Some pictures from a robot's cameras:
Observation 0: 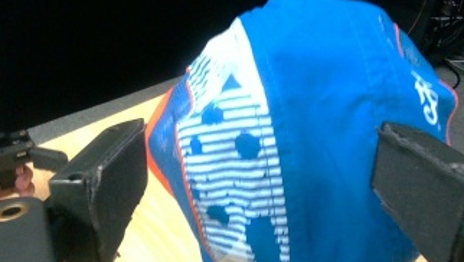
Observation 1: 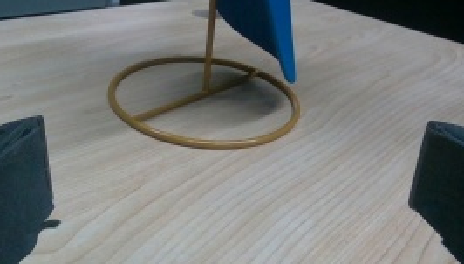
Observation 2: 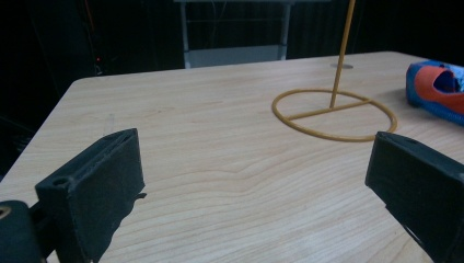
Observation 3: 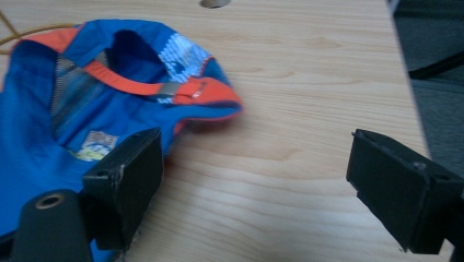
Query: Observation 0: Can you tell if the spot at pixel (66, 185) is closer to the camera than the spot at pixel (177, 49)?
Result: Yep.
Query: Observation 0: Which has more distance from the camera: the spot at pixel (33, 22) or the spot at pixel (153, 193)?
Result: The spot at pixel (33, 22).
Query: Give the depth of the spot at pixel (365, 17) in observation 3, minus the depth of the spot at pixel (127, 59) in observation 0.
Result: -97 cm.
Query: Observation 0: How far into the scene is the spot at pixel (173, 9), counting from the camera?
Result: 125 cm.
